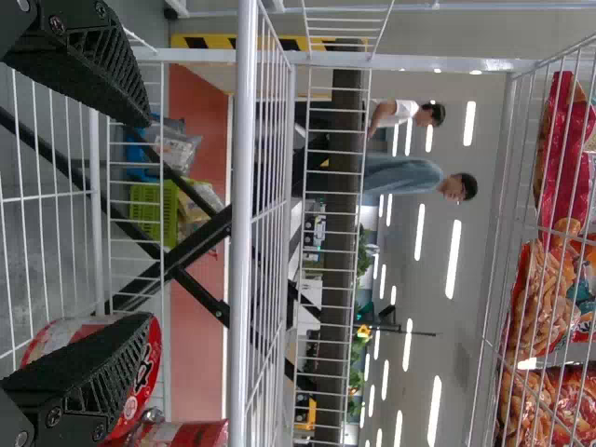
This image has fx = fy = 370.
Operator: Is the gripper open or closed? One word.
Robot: Open
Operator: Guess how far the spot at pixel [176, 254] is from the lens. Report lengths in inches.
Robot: 26.9
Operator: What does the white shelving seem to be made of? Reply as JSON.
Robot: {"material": "metal wire"}
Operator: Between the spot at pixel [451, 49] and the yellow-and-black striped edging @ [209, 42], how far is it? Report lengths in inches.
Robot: 37.1
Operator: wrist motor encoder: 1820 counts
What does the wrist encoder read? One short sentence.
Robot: The wrist motor encoder reads 1820 counts.
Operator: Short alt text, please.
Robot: Sideways view through wire shelving with packaged snacks
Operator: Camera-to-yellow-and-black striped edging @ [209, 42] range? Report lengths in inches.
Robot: 57.9
